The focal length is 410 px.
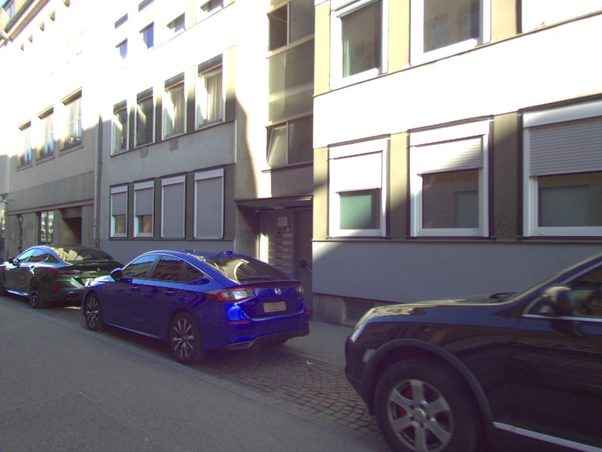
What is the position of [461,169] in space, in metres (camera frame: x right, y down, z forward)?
(2.37, -0.82, 6.09)

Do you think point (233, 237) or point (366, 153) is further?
point (233, 237)

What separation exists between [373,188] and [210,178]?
4500mm

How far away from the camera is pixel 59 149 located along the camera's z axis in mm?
16726

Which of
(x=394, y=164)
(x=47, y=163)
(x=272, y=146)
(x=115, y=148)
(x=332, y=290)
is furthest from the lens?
(x=47, y=163)

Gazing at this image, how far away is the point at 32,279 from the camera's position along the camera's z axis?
30.2 feet

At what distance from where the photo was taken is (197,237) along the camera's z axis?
1013 cm

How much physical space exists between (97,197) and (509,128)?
42.6 feet

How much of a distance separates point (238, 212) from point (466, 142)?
5160 mm

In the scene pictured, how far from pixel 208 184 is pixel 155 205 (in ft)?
8.13

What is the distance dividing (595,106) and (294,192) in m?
5.57

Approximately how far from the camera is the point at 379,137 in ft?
22.5

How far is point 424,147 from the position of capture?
249 inches

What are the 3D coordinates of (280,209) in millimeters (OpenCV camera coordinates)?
(-457, -361, 9165)

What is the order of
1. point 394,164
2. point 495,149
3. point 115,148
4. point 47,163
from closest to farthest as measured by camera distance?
point 495,149 → point 394,164 → point 115,148 → point 47,163

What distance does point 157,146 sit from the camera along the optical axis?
11.5m

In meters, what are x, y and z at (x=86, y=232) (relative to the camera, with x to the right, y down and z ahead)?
(-7.78, 0.22, 14.66)

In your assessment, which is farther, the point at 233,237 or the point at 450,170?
the point at 233,237

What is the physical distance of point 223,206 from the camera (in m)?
9.50

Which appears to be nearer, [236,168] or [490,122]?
[490,122]

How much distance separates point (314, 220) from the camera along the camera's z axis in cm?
879

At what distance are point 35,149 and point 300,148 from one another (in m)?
14.7

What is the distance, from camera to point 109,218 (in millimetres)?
13330
